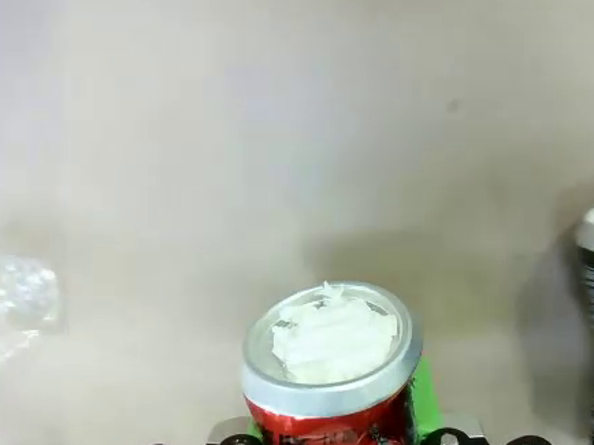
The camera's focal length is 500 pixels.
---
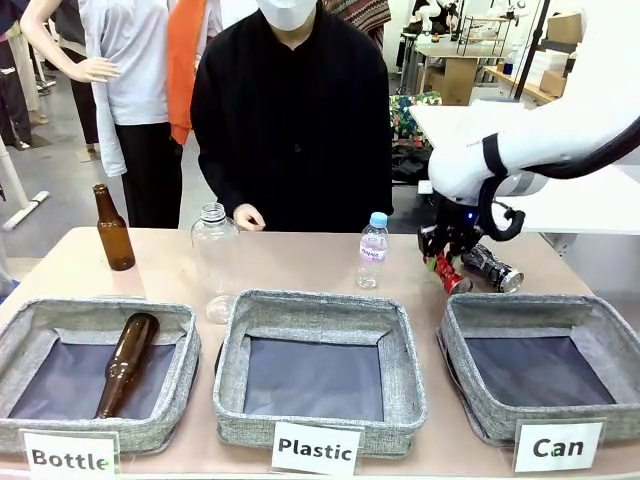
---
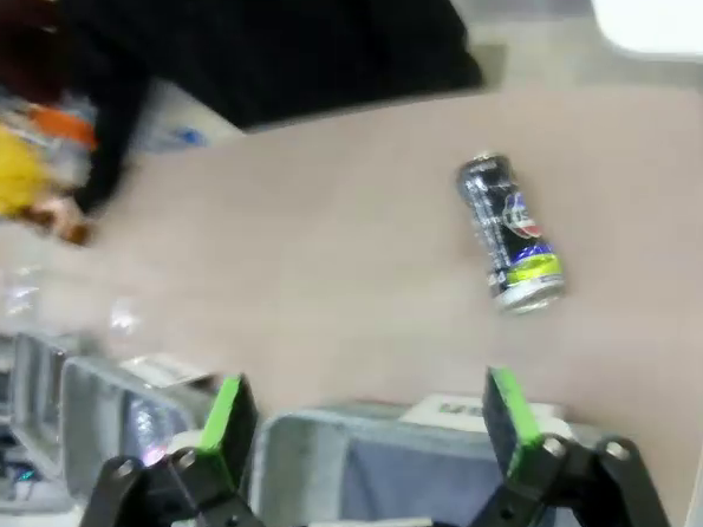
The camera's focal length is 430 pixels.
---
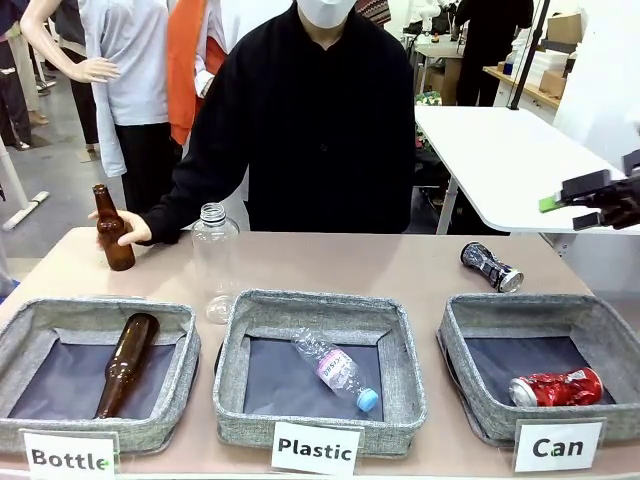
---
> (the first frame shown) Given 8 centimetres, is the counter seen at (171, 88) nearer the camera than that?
no
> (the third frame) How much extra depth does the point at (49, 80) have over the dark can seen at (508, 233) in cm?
101.0 centimetres
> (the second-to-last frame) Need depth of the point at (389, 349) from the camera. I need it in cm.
40.0 centimetres
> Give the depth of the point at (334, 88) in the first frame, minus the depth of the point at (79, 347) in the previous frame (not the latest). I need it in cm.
-44.5 centimetres
